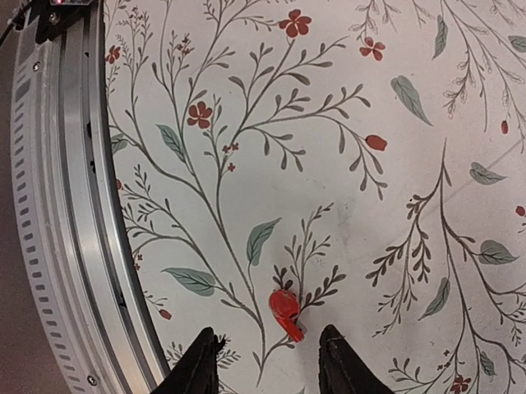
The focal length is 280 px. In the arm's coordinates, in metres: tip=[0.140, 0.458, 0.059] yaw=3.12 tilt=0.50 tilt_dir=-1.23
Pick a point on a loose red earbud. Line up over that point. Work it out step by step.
Loose red earbud: pixel (286, 314)
Where the gripper would land: (283, 298)
Offset right in the image: about 0.002 m
Offset up in the image: about -0.009 m
Image right, in the arm's axes = (cos(yaw), sin(yaw)) = (cos(3.12), sin(3.12)) = (-1.000, 0.022)
Image up, in the arm's axes = (-sin(yaw), cos(yaw)) = (-0.022, -1.000)
Move = offset right * image right + offset up * image up = 0.002 * (-1.000, 0.022) + (-0.009) * (-0.022, -1.000) = (-0.002, 0.009) m
Goal = tip + move = (0.140, 0.458) + (-0.002, 0.009) = (0.138, 0.467) m
Distance to move = sqrt((-0.002)^2 + 0.009^2) = 0.009 m
Lined up before the move (within 0.02 m)? 0.009 < 0.02, so yes
